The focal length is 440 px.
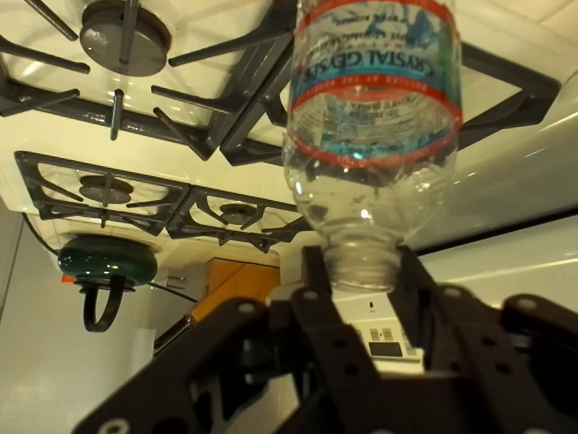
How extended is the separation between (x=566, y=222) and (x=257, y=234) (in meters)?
0.553

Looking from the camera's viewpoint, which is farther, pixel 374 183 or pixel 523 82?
pixel 523 82

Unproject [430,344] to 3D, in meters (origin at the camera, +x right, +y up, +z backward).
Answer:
(0.035, -0.032, -0.112)

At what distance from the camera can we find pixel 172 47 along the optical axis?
0.374 m

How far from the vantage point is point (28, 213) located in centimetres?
84.8

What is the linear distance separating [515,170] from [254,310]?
43.0cm

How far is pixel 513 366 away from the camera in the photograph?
9.0 cm

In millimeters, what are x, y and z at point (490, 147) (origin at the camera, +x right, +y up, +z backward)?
(207, 71, -459)

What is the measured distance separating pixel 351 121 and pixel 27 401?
58.36 inches

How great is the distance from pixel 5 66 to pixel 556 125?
49.9 centimetres

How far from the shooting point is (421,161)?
0.474ft

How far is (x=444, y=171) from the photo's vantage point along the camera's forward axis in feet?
0.487

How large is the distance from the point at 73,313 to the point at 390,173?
1441mm

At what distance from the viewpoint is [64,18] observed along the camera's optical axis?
0.345 m

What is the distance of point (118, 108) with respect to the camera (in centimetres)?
39.3

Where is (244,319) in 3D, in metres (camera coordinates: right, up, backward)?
(-0.011, -0.026, -0.111)

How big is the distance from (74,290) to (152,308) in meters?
0.250

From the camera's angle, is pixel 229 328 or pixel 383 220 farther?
pixel 383 220

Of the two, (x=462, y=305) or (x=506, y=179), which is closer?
(x=462, y=305)

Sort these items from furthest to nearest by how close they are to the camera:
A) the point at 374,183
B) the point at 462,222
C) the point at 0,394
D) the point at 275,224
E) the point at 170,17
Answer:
the point at 0,394 → the point at 275,224 → the point at 462,222 → the point at 170,17 → the point at 374,183

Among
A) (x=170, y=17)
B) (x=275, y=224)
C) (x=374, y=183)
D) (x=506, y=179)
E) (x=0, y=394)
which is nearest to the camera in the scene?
(x=374, y=183)

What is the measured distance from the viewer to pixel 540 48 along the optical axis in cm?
31.2

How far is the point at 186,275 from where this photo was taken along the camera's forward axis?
1153 mm
